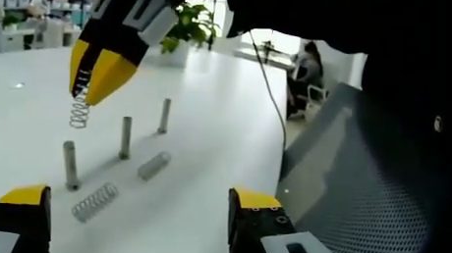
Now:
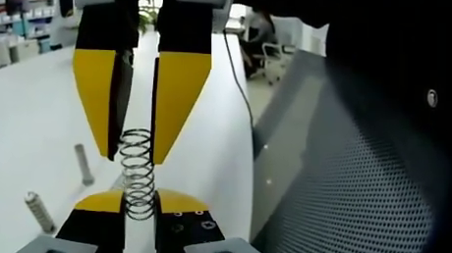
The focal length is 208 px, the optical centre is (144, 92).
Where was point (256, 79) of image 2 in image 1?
[296, 120]
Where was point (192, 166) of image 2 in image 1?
[223, 167]
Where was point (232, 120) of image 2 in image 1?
[267, 140]
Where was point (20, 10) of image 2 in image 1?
[81, 0]
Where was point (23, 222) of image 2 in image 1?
[50, 175]
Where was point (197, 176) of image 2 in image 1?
[226, 176]
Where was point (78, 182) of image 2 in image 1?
[114, 155]
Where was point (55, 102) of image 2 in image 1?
hidden
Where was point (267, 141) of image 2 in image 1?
[295, 164]
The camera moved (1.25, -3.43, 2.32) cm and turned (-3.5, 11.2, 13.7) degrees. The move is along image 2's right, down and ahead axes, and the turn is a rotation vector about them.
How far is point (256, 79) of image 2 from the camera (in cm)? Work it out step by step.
Same point in image 1: (296, 120)
Lens distortion: too large to triangulate
Depth by eye ≈ 320.2 cm
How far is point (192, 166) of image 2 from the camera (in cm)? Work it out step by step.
Same point in image 1: (223, 167)
Lens distortion: too large to triangulate
Depth by eye ≈ 26.9 cm
